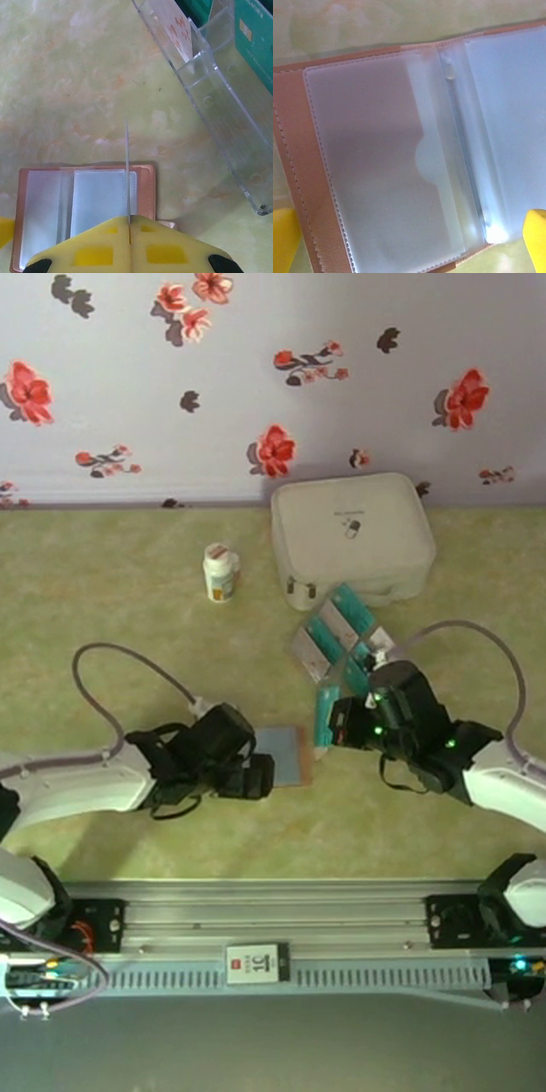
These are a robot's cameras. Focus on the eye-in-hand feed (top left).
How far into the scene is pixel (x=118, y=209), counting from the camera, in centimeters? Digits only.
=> 20.9
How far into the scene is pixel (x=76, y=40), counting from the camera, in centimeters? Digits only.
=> 27.5
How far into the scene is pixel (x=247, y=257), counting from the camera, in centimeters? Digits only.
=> 16.0
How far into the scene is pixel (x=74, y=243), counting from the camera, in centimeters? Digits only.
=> 7.2
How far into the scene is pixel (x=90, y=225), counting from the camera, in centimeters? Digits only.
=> 21.9
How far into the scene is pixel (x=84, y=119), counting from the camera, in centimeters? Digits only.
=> 24.9
